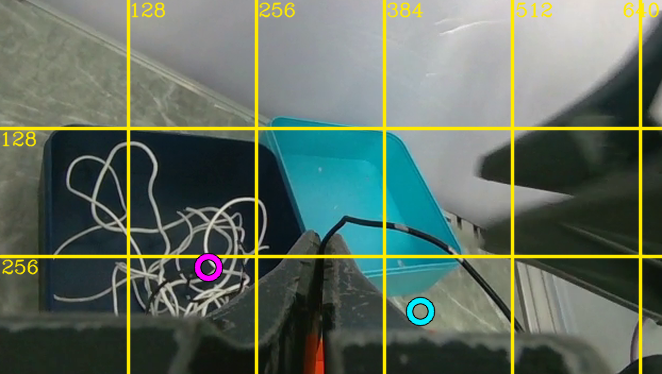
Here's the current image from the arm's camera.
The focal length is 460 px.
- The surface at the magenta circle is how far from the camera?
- 37.4 centimetres
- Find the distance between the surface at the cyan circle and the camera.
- 46.8 centimetres
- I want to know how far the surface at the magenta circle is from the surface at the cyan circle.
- 22.1 centimetres
